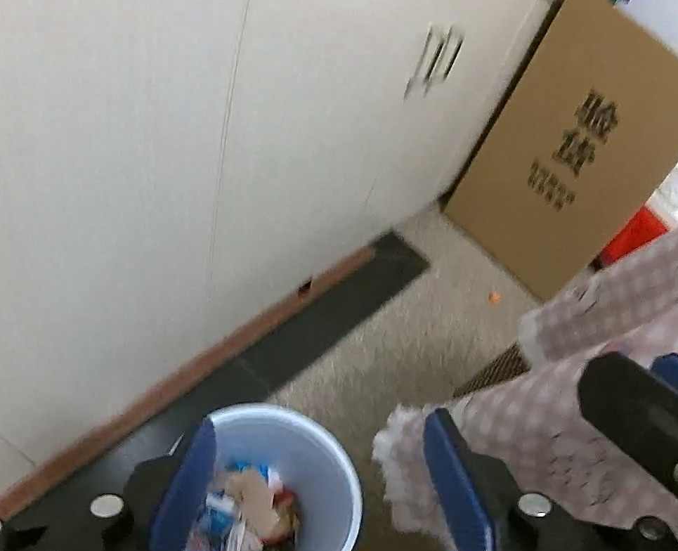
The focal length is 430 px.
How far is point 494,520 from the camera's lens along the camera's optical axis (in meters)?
0.070

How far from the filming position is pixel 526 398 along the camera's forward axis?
32.2 centimetres

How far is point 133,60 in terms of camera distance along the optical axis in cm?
27.9

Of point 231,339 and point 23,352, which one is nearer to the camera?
point 23,352

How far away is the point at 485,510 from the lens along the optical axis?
0.073 metres

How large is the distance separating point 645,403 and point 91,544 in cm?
11.4

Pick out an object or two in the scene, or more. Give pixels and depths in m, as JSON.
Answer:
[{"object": "white cabinets", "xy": [103, 178], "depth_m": 0.339}, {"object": "blue trash bin", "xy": [272, 515], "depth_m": 0.608}]

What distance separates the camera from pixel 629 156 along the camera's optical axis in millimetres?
879

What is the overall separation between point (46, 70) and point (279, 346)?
29.25 inches

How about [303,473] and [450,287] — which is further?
[450,287]

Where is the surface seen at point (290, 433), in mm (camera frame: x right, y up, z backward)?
(-64, -211, -552)

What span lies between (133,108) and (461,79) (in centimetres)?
67.5

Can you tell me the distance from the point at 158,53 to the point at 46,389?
43.4cm

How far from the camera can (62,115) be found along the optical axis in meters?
0.261

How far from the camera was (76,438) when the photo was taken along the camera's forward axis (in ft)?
1.989

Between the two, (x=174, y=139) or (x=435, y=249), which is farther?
(x=435, y=249)

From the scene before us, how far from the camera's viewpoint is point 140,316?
0.539 metres

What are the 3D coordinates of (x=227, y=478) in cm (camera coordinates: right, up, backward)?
(-17.3, -31.8, -61.1)
